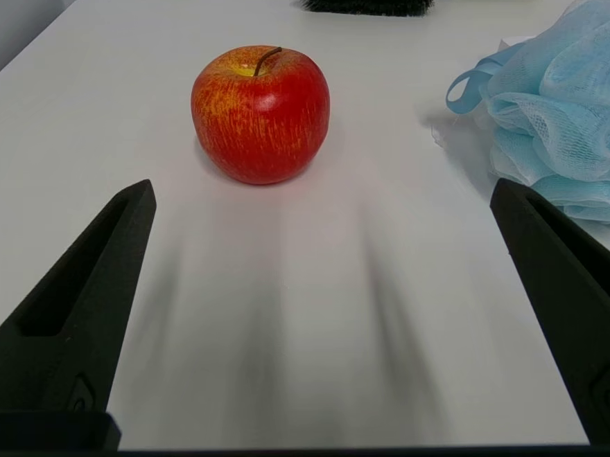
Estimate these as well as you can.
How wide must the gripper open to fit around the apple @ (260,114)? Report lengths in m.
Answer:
Edge to edge, the apple @ (260,114) spans 0.08 metres.
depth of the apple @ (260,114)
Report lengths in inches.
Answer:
Relative to the camera, the apple @ (260,114) sits at a depth of 9 inches.
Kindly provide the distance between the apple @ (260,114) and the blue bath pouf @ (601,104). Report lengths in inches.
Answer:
The 3D distance between the apple @ (260,114) and the blue bath pouf @ (601,104) comes to 6 inches.
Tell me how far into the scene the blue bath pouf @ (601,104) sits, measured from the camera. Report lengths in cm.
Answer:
In this image, the depth of the blue bath pouf @ (601,104) is roughly 20 centimetres.
